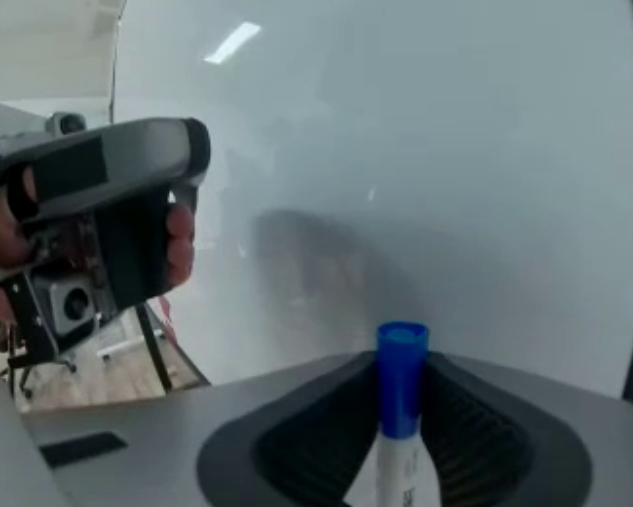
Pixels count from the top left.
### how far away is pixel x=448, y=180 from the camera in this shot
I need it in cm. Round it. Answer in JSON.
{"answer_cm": 10}

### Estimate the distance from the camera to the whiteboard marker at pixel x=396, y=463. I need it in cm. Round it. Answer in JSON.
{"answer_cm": 11}

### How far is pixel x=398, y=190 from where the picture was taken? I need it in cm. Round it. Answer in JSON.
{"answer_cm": 12}

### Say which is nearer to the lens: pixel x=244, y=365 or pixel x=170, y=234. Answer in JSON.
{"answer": "pixel x=170, y=234"}

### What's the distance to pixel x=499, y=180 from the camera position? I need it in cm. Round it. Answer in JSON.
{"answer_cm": 8}

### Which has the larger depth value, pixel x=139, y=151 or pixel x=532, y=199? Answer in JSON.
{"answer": "pixel x=139, y=151"}

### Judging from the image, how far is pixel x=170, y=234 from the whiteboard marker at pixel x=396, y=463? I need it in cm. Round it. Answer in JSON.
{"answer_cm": 14}

